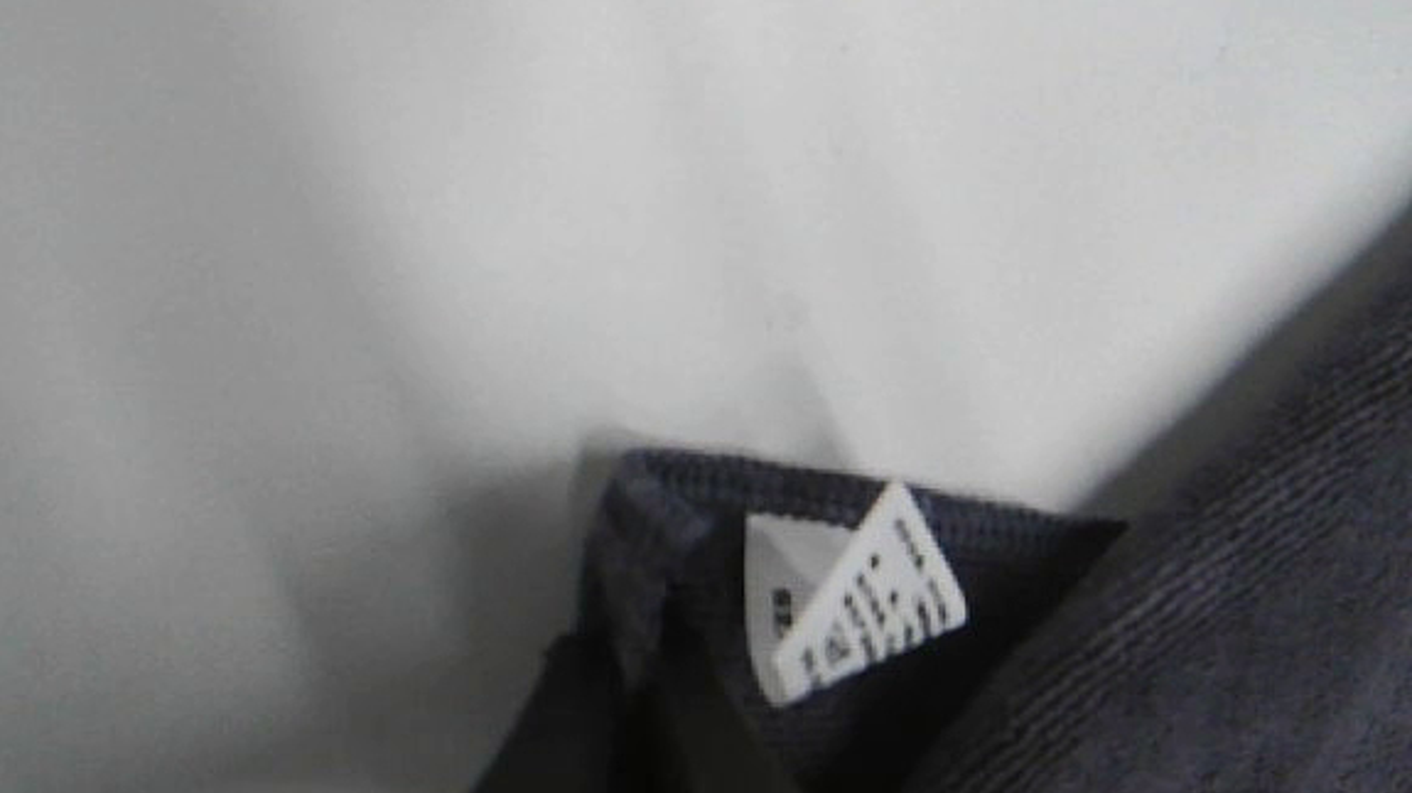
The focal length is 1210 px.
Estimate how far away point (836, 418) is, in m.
0.14
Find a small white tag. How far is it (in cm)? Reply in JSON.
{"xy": [902, 595], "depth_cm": 14.0}
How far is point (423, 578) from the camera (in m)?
0.12
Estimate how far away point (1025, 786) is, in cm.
14.2
